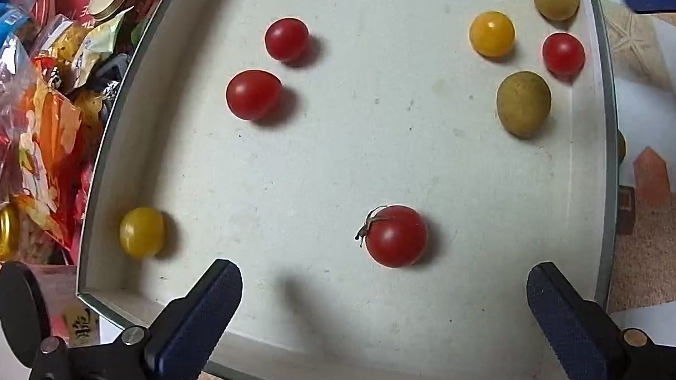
(1) Is the width of the red cherry tomato at [393, 232] shorter than 38mm? Return JSON.
Solution: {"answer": true}
(2) Judging by the image, which way, down or up, should the white tray at [393, 116] go to reach the red cherry tomato at [393, 232]? Return JSON.
Solution: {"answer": "down"}
